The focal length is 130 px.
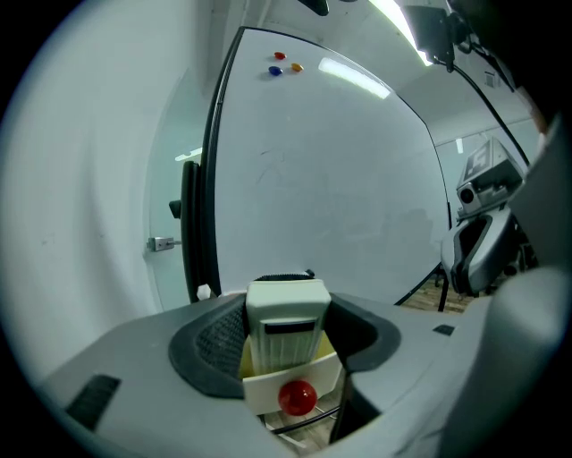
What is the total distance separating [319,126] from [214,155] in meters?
0.185

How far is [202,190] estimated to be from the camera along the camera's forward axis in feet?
0.483

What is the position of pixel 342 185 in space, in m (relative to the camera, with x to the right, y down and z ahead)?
(0.099, -0.072, 0.216)

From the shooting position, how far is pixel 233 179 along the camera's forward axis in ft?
0.537

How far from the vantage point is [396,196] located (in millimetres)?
274

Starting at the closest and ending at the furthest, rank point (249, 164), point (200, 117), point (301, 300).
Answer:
point (301, 300), point (249, 164), point (200, 117)

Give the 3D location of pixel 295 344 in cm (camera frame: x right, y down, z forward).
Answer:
(0.7, 7.9, 7.3)

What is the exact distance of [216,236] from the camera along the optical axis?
0.511ft

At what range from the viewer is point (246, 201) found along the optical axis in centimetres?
16.8

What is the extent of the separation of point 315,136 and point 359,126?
0.148 meters

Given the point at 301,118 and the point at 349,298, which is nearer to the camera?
the point at 349,298

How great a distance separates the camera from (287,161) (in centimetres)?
18.6

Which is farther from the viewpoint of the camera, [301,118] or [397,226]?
[397,226]

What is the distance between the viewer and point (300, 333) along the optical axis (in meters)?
0.072

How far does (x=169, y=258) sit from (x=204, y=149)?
808 millimetres

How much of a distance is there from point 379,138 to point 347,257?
316 millimetres

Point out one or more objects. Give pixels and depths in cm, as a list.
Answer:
- pale ribbed eraser [287,329]: 7.1 cm

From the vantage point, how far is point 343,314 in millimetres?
63
